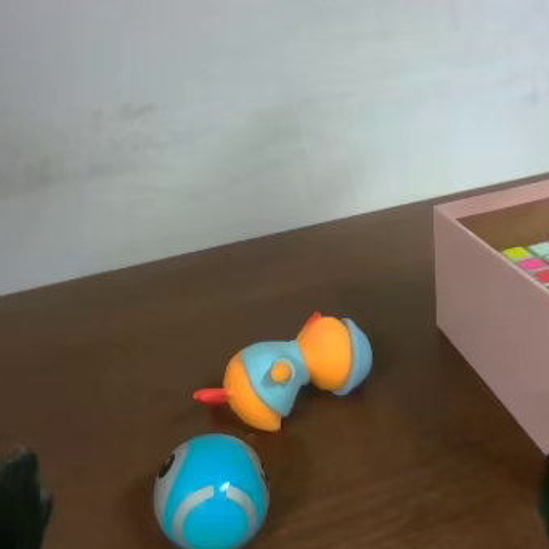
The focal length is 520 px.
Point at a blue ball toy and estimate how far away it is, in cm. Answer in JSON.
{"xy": [209, 487], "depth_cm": 24.9}
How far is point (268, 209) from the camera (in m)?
0.62
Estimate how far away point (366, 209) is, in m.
0.64
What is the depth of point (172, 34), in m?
0.52
